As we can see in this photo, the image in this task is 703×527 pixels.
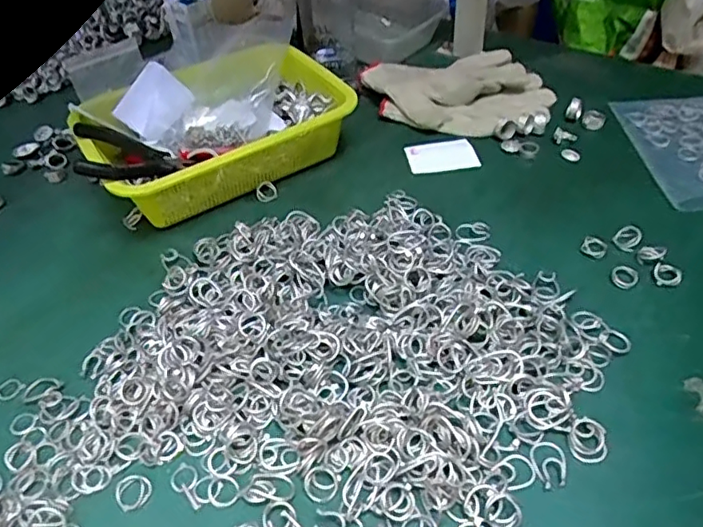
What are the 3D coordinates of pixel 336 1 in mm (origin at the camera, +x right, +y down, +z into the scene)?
(-19, -338, 772)

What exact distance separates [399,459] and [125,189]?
344 mm

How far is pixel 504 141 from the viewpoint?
26.51 inches

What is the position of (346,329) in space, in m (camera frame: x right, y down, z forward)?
(-0.004, 0.052, 0.476)

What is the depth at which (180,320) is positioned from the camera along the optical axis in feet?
1.629

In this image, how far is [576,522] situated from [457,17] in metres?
0.656

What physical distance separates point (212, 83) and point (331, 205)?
20.9cm

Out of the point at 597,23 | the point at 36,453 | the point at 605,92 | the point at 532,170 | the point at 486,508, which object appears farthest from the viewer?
the point at 597,23

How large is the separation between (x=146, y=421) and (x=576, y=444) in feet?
0.992

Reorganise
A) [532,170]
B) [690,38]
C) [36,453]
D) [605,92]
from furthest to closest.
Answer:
[690,38] > [605,92] > [532,170] > [36,453]

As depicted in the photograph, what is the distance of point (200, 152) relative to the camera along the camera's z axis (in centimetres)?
62.9

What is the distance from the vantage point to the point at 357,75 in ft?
2.502

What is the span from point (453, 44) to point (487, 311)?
515mm

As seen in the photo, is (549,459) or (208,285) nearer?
(549,459)

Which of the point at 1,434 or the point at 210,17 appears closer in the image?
the point at 1,434

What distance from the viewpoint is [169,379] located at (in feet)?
1.466

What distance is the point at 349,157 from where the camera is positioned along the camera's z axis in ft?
2.265

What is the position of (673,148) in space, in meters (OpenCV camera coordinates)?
(0.343, -0.122, 0.636)

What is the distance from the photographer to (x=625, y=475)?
1.286ft

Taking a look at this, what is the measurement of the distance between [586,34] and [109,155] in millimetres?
1538

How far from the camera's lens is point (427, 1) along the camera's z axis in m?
2.360

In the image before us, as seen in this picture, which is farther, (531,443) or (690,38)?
(690,38)

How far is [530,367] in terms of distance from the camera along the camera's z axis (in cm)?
44.6
